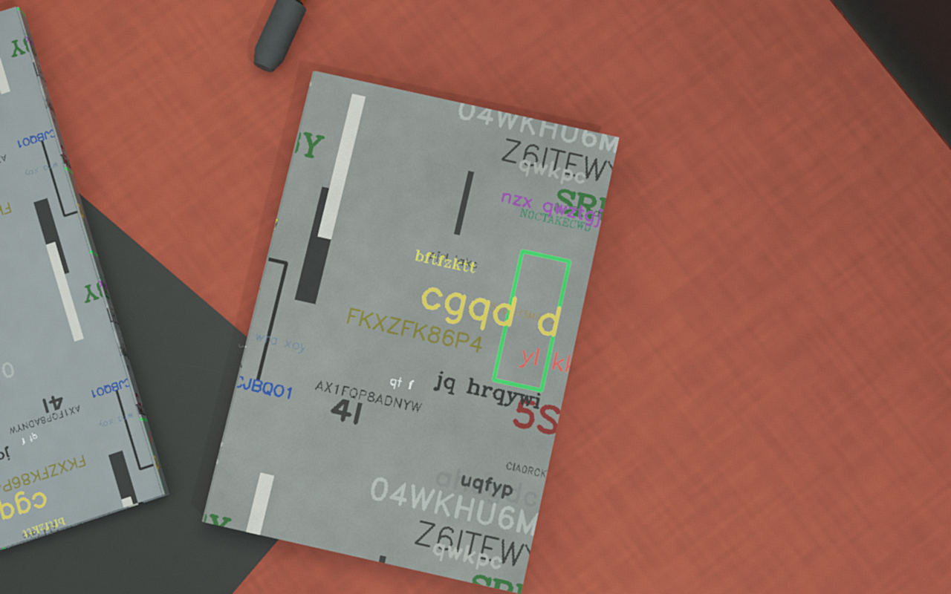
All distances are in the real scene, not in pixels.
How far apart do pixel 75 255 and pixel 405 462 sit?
0.592 feet

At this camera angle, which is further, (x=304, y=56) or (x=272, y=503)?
(x=304, y=56)

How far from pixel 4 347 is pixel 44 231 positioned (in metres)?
0.06

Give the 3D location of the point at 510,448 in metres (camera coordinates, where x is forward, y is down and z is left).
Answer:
(0.667, 0.068, -0.016)

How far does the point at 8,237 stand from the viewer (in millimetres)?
685

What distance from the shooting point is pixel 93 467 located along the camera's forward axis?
0.67m

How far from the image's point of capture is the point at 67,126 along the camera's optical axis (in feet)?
2.31

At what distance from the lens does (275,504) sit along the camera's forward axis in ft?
2.17

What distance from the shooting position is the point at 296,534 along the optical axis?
2.169ft

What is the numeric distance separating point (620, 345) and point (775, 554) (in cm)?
11.9

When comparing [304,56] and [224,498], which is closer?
[224,498]

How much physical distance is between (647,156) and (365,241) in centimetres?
14.1

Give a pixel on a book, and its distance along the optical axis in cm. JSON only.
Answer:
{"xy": [413, 332], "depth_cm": 67.4}

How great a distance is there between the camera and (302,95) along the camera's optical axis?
70.8 cm

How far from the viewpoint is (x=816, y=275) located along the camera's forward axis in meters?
0.70

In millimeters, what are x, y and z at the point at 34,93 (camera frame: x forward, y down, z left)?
(695, -95, 206)

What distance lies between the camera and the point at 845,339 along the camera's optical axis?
0.69 meters
